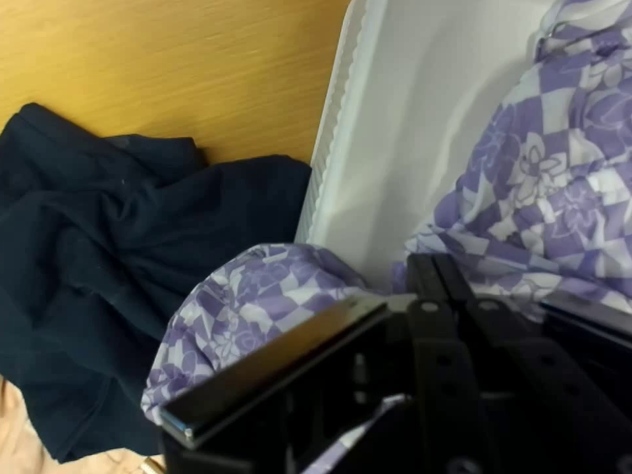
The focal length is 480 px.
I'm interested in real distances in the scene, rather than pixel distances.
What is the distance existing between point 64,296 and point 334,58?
0.23 meters

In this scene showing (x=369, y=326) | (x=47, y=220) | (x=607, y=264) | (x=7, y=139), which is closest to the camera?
(x=369, y=326)

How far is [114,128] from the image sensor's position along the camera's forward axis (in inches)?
13.95

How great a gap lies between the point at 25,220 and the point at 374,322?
267 millimetres

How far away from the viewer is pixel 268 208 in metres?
0.33

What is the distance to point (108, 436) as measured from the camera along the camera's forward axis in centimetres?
34.2

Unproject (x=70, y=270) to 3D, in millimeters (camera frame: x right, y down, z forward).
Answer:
(-151, 21, 311)

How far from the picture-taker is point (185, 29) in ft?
1.11

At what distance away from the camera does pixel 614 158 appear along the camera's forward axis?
156mm

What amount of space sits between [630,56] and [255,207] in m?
0.23

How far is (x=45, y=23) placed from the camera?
1.121ft

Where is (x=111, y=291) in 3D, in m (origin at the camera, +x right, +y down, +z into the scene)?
(-0.125, 0.034, 0.306)

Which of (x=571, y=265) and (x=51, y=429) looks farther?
(x=51, y=429)

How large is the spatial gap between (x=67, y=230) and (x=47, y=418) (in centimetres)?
13.0

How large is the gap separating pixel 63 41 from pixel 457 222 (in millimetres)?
311

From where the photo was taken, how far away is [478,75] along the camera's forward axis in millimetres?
179

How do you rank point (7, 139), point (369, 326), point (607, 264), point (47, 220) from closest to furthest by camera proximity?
point (369, 326) → point (607, 264) → point (47, 220) → point (7, 139)

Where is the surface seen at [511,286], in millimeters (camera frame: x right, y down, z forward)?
(64, 16, 154)

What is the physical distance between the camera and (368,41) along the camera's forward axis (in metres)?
0.18

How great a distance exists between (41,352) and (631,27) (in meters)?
0.37

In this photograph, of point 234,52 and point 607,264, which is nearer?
point 607,264

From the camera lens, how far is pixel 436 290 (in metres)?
0.14
